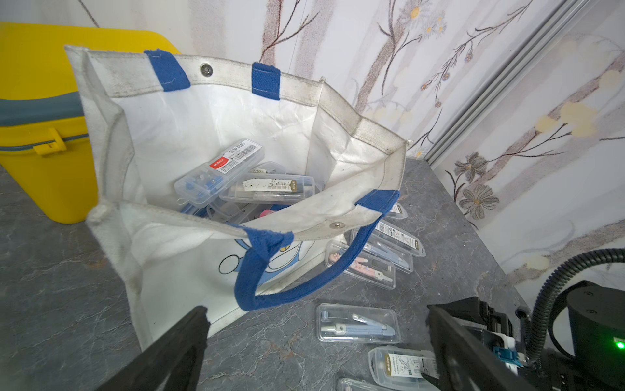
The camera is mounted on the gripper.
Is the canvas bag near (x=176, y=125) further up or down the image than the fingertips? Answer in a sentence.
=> In the image, the canvas bag near (x=176, y=125) appears further up.
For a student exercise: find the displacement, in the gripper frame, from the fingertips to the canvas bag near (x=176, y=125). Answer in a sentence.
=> For the tool tip to get to the canvas bag near (x=176, y=125), move it 5.9 in to the left, 1.7 in up and 6.9 in forward.
